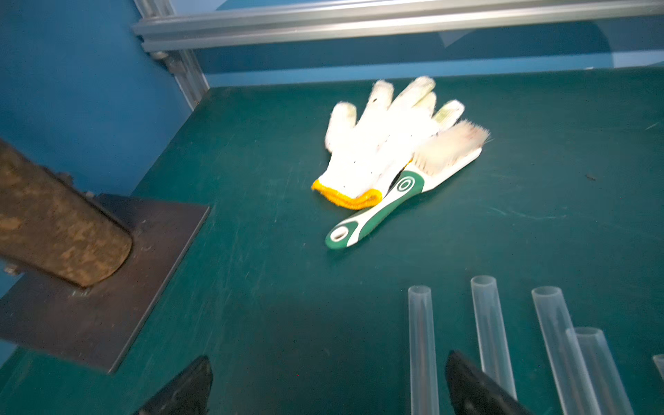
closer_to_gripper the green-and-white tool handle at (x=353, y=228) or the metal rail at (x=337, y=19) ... The green-and-white tool handle
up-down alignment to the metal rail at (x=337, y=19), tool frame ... Up by 0.167 m
